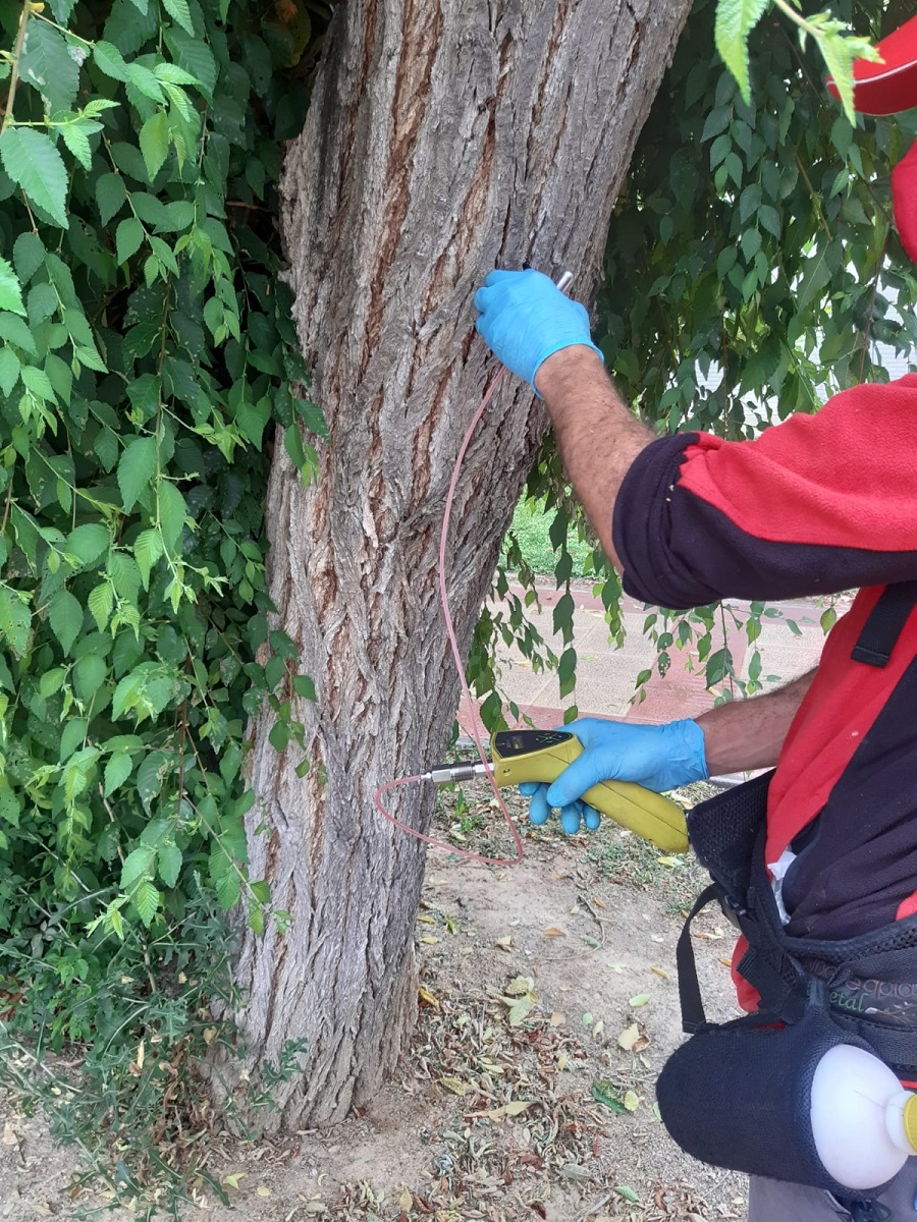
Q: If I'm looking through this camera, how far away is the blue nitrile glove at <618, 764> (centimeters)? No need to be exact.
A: 134 cm
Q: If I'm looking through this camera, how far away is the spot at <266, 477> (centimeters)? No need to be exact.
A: 136 cm
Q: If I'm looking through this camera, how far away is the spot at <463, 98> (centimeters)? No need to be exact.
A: 109 cm
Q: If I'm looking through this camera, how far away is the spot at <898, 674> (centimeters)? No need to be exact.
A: 103 cm
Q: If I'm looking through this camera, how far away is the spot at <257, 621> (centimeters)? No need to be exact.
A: 134 cm
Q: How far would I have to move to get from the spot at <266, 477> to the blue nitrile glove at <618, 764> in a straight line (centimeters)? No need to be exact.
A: 47 cm
